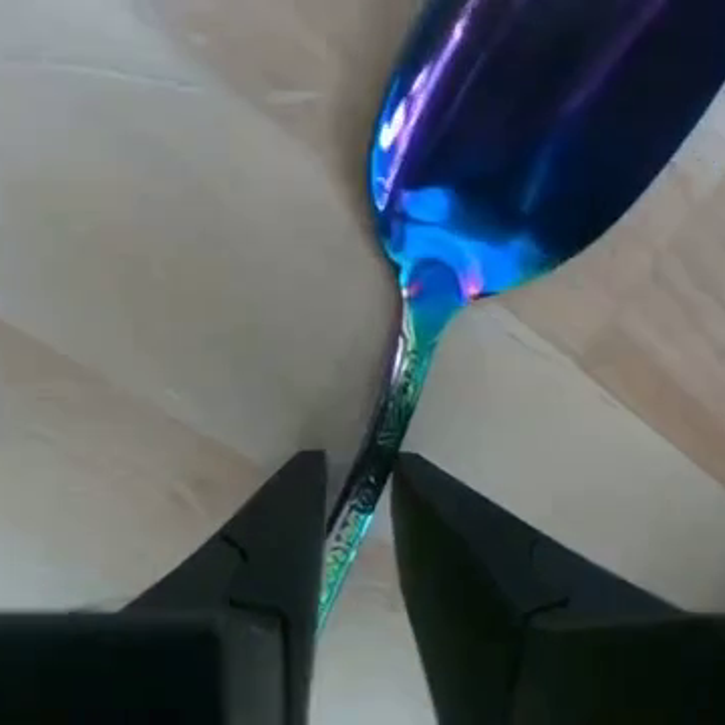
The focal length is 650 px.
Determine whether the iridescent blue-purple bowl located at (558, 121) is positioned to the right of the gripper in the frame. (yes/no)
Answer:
Yes
